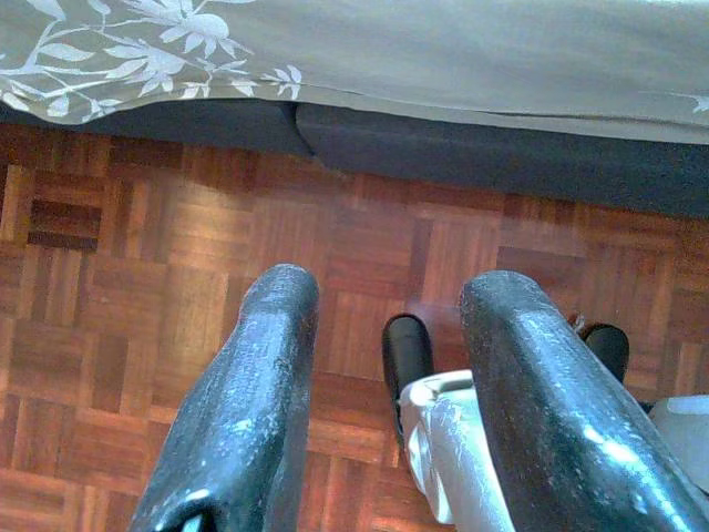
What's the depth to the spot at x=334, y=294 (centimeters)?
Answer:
71.0 cm.
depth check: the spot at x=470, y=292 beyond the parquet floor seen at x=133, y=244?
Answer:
No.
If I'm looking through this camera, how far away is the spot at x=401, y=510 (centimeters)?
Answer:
69.9 cm.
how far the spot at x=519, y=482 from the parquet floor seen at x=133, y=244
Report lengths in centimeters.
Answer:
76.1 cm.
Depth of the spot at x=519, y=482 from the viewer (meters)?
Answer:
0.071 m.
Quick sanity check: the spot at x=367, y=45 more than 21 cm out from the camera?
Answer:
Yes.
